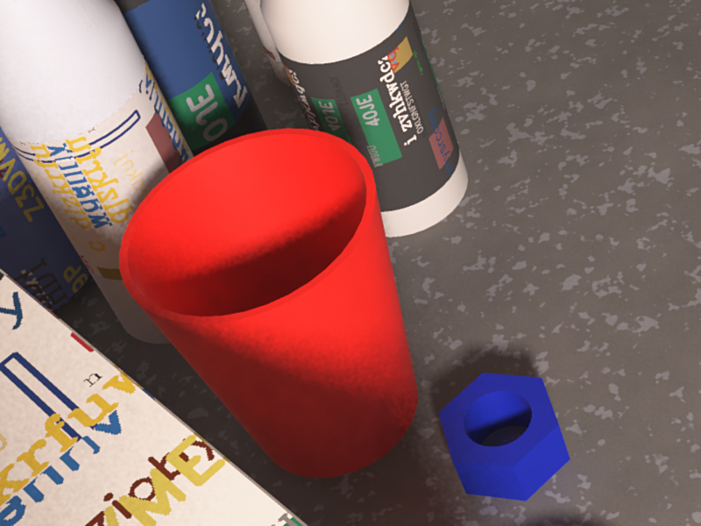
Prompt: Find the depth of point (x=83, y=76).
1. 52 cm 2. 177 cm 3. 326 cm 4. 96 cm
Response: 1

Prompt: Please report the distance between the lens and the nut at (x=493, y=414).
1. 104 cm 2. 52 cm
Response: 2

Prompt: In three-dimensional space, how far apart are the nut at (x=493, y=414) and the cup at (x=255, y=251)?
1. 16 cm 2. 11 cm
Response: 2

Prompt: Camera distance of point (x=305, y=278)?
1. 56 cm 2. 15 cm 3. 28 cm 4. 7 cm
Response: 1

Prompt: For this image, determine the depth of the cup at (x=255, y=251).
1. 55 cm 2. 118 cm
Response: 1

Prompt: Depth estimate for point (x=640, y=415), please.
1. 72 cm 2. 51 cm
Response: 2

